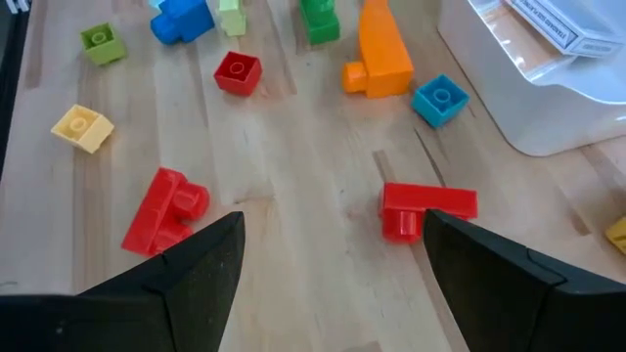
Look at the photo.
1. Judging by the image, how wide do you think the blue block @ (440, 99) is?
Approximately 3.8 centimetres
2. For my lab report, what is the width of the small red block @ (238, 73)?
Approximately 3.9 centimetres
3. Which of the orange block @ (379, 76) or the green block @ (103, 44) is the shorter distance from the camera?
The orange block
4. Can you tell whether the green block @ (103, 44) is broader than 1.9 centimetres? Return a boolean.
True
